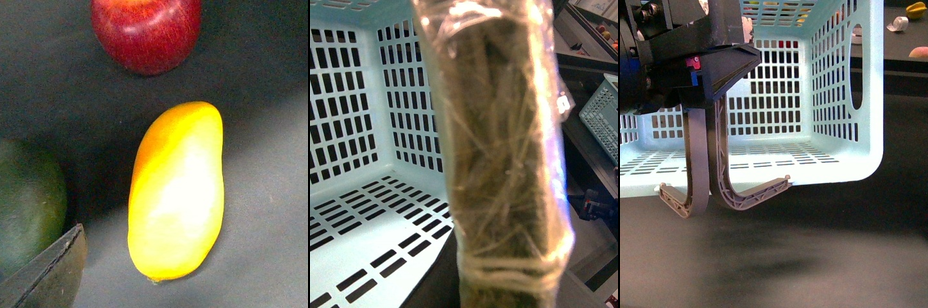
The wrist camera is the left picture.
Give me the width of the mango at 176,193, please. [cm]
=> 6
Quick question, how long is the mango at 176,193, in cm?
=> 11
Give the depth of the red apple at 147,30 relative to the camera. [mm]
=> 173
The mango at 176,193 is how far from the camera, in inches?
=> 6
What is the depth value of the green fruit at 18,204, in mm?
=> 165
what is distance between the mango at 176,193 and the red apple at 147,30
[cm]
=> 10
